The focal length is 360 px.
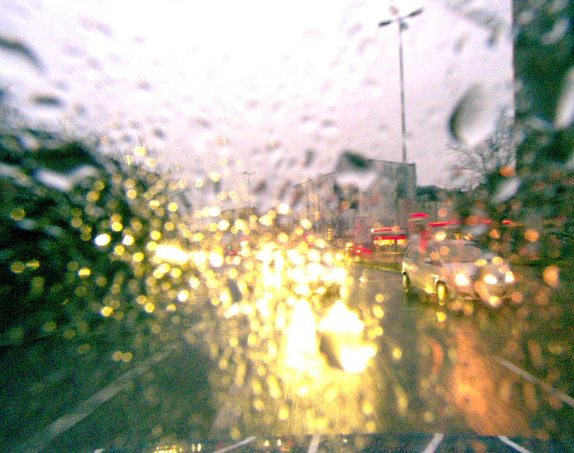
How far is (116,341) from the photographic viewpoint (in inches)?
296

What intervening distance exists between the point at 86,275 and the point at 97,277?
1.49m

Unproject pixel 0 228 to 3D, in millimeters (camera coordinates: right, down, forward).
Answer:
(-5896, 71, 8114)

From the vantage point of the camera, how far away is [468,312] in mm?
8186

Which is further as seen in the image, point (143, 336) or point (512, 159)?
point (512, 159)

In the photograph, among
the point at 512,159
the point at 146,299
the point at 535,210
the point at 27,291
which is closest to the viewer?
the point at 27,291

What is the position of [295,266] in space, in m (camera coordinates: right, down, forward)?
(0.37, 1.45, 13.02)

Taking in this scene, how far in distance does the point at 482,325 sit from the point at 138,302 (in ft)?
35.7

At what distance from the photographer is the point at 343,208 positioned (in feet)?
92.0

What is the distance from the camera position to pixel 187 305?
39.2 ft

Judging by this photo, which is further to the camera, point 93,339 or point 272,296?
point 272,296

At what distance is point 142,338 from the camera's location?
24.9ft

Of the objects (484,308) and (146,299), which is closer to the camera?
(484,308)

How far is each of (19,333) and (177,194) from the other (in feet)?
86.7

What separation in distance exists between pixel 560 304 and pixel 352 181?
65.0 feet

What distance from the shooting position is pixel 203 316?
9686 mm

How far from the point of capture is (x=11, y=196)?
8263mm

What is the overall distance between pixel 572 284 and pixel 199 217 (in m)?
36.6

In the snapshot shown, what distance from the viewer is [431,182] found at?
768 inches

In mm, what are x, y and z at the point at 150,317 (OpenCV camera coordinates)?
(-3678, 2521, 10146)

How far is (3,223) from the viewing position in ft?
26.5

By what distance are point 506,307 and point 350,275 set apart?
19950 mm

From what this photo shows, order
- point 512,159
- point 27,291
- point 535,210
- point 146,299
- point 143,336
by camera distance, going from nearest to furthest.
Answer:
point 143,336
point 27,291
point 146,299
point 535,210
point 512,159
